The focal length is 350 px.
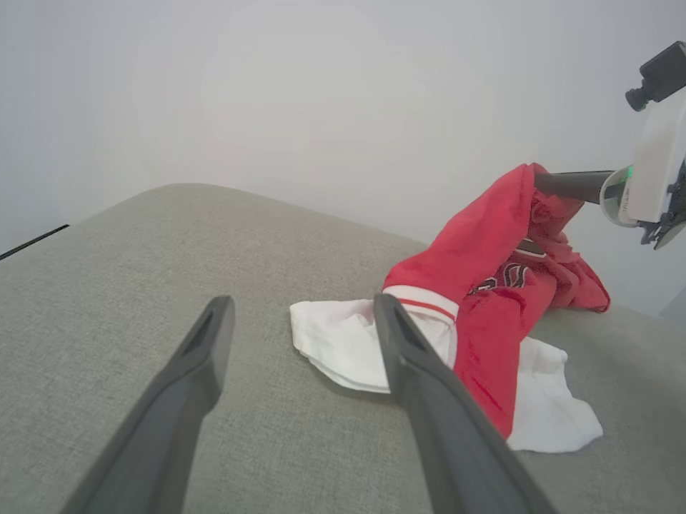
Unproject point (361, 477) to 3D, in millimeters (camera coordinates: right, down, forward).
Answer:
(9, 116, 187)

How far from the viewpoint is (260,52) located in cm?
54.8

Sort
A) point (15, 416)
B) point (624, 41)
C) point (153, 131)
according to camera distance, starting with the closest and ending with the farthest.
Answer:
1. point (15, 416)
2. point (624, 41)
3. point (153, 131)

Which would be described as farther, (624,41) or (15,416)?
(624,41)

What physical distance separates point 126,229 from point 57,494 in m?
0.223

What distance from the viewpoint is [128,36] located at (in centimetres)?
53.6

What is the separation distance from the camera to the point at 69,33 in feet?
1.750

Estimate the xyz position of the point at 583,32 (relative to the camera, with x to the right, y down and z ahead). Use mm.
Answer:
(331, -309, 488)

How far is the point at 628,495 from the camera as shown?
205 mm

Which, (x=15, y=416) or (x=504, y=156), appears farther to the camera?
(x=504, y=156)

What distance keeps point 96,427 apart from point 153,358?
48 millimetres

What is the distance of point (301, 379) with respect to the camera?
0.223 m

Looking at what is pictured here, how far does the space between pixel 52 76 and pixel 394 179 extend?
0.677 metres

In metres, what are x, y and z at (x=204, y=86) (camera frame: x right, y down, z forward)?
(-0.244, -0.302, 0.588)

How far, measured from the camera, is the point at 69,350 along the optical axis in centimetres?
20.7

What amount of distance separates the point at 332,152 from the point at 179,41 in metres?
0.317

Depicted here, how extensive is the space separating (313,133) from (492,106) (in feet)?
0.971

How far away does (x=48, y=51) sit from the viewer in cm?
56.0

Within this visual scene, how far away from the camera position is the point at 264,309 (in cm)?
26.2

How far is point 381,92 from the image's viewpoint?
572 millimetres

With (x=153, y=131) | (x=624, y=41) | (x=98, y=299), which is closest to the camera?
(x=98, y=299)

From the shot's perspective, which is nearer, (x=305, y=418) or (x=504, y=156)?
(x=305, y=418)

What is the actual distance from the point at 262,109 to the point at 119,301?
1.534 ft
